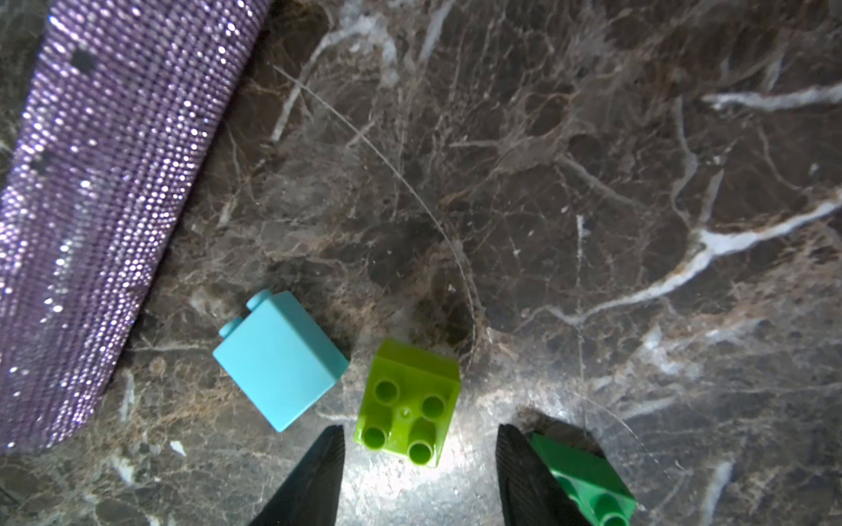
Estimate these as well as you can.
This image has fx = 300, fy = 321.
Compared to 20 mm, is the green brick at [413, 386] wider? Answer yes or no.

yes

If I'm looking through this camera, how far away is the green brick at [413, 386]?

approx. 101 mm

